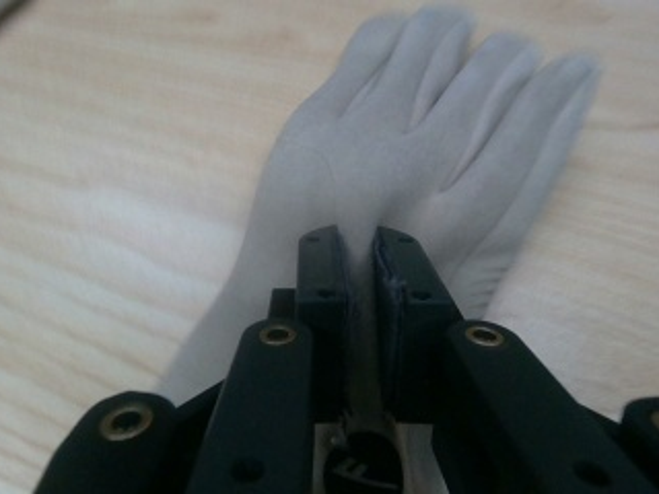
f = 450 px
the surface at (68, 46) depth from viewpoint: 17 cm
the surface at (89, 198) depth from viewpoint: 14 cm
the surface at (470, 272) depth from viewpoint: 12 cm
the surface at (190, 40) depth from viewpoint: 18 cm
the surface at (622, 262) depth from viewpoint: 14 cm
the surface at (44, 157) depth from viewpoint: 15 cm
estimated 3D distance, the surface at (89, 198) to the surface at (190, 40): 8 cm
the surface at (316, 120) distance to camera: 15 cm
